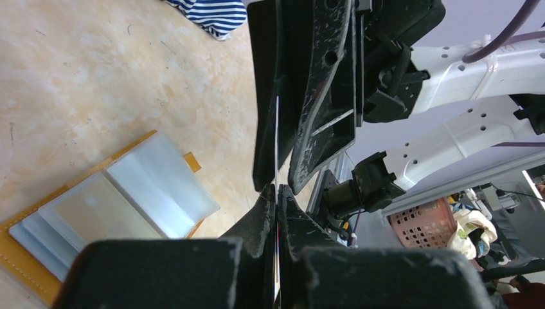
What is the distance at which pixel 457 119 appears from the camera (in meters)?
0.423

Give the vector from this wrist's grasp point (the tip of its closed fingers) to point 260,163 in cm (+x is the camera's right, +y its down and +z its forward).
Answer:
(-0.9, -1.4, 0.6)

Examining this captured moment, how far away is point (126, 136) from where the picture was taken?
0.265 m

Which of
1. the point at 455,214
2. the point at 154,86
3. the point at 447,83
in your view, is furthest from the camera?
the point at 455,214

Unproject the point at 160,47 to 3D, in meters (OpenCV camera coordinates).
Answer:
(-0.154, -0.140, 0.362)

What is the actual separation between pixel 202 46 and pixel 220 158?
202mm

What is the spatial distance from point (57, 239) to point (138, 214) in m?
0.062

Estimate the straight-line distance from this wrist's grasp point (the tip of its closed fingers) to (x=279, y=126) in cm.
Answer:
4.2

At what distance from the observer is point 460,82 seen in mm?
298

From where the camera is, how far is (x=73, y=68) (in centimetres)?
25.0

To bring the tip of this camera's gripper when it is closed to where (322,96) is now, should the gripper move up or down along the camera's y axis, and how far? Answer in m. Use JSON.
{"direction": "up", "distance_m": 0.052}

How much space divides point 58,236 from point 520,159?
108.2 centimetres

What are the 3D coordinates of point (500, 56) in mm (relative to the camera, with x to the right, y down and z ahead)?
(237, -104, 292)

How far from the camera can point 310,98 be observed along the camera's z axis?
15.8 cm

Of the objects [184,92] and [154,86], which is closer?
[154,86]

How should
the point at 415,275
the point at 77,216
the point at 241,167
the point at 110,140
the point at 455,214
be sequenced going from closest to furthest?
the point at 415,275, the point at 77,216, the point at 110,140, the point at 241,167, the point at 455,214

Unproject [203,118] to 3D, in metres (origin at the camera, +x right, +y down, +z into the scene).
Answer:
(-0.099, -0.049, 0.373)

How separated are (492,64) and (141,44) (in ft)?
1.310

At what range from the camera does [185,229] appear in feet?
0.868

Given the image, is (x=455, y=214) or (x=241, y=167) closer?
(x=241, y=167)

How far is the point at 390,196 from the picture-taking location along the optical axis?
48.2cm

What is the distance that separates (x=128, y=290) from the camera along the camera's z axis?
1.18 inches

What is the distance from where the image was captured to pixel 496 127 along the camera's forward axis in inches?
15.07

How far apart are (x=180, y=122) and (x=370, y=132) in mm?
622

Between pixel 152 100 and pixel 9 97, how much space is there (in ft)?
0.410

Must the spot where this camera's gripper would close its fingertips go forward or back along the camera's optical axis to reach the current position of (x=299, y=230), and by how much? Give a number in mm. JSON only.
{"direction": "back", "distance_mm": 65}
